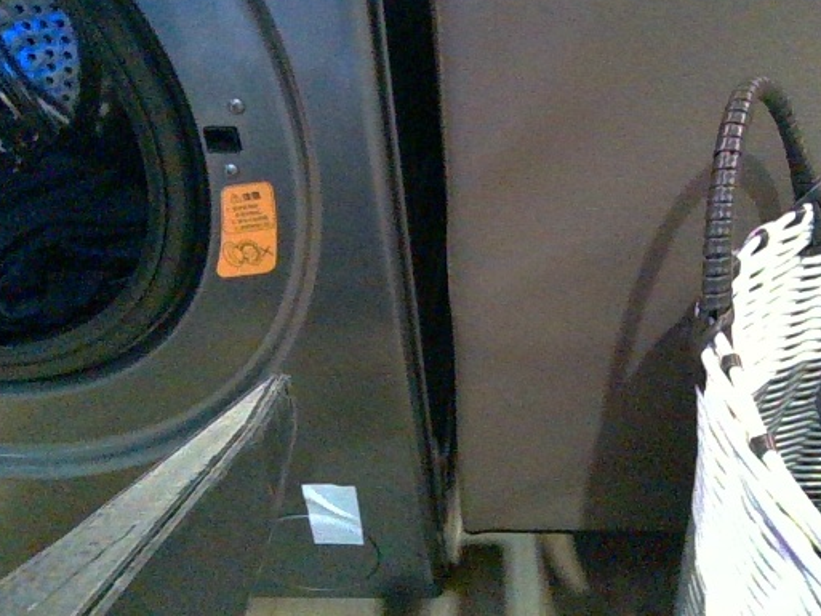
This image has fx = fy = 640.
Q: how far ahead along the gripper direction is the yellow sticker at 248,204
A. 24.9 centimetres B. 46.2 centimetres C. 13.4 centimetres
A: A
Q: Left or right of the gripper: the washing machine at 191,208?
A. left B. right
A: A
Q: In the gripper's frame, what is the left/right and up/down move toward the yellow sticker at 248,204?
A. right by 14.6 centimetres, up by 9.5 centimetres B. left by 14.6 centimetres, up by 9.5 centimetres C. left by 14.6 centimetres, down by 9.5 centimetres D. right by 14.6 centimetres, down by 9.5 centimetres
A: C
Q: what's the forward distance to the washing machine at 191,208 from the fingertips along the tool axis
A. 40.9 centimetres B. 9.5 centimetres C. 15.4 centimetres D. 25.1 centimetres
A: D
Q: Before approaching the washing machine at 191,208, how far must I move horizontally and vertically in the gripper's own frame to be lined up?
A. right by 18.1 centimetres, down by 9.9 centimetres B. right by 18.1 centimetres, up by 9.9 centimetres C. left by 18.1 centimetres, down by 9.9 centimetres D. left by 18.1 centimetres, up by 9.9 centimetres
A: C
